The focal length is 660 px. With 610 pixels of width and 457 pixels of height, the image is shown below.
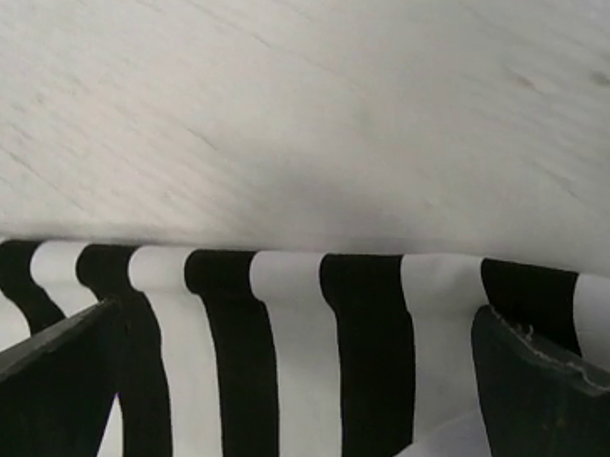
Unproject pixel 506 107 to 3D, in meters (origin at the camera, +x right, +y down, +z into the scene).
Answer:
(0.043, -0.026, 0.138)

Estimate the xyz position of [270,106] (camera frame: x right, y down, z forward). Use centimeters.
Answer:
(-0.9, -3.1, 16.6)

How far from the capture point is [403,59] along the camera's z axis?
0.485 feet

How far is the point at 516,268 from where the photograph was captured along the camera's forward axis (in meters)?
0.140

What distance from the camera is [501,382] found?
12.6cm

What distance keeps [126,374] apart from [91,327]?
76 millimetres

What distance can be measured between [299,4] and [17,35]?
0.100 m

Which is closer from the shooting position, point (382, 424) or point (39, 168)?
point (382, 424)

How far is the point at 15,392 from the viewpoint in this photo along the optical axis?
0.098 meters

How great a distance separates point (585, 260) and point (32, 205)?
167 mm

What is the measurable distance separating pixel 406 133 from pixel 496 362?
0.180ft

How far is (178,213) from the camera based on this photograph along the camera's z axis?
0.608ft

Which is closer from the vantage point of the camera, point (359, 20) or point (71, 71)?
point (359, 20)

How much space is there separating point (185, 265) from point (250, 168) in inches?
1.29

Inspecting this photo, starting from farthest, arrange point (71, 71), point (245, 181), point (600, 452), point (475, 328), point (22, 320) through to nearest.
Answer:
point (22, 320) > point (71, 71) > point (245, 181) > point (475, 328) > point (600, 452)

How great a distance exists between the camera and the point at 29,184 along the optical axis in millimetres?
213

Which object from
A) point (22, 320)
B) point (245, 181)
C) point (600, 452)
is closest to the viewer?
point (600, 452)

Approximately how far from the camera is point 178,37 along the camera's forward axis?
6.97 inches

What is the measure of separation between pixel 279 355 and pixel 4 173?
11.5 centimetres

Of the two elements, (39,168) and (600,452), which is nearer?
(600,452)

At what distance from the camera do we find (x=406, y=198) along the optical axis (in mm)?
152

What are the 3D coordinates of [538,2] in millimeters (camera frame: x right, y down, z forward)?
(47, -46, 132)

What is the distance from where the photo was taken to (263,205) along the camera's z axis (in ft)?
0.562
